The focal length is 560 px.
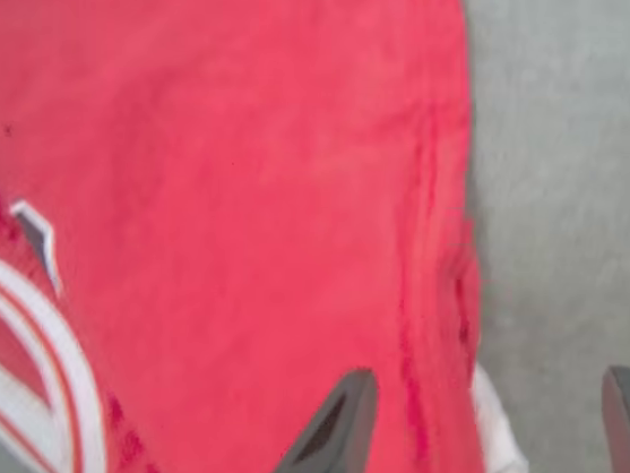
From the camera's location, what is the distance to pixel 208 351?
23.5 centimetres

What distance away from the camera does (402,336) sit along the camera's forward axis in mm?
211

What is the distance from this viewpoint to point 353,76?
0.24 metres

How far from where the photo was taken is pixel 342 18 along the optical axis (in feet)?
0.82

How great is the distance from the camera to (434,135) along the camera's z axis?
0.733ft

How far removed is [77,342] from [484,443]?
16.8cm

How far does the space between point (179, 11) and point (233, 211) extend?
3.57 inches

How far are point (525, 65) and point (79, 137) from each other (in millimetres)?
182

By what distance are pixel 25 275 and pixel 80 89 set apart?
80mm

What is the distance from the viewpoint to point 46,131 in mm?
264

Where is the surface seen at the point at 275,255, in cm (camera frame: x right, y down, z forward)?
(-1.5, 0.8, 23.6)

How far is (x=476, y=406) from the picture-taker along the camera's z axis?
20.0cm

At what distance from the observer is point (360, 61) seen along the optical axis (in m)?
0.24

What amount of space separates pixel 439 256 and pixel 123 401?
137 mm

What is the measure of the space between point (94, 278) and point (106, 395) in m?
0.05

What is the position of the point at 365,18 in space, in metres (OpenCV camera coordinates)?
(0.022, -0.091, 0.245)

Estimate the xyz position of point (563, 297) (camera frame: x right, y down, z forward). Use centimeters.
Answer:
(9.2, 2.2, 19.6)

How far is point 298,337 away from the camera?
226mm

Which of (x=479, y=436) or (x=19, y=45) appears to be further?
(x=19, y=45)
